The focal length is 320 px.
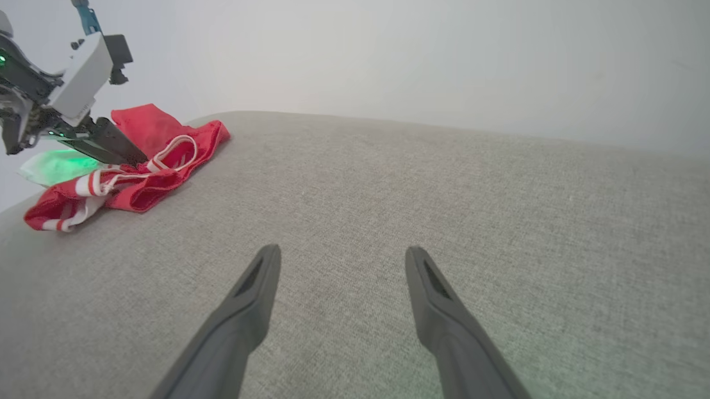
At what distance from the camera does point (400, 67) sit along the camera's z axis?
20.85 inches

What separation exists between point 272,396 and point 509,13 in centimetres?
48.7

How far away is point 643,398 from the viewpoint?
0.10 meters

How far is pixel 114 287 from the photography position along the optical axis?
0.18m

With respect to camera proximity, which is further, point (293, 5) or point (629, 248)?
point (293, 5)

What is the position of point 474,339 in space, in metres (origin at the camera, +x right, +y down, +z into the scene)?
(0.027, 0.032, 0.074)

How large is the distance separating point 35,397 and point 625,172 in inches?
13.86

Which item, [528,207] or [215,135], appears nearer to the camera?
[528,207]

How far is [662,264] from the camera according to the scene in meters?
0.14

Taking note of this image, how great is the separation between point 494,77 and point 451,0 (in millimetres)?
122

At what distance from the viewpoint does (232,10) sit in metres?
0.63

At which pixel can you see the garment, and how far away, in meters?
(141, 180), 0.260 meters

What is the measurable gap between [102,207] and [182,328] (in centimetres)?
19.0

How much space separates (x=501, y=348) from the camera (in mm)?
124

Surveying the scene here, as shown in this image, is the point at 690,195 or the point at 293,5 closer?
the point at 690,195

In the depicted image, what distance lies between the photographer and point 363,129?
1.084 ft

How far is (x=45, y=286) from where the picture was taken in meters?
0.20

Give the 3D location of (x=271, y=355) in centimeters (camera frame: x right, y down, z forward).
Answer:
(-3.6, 6.7, 13.4)
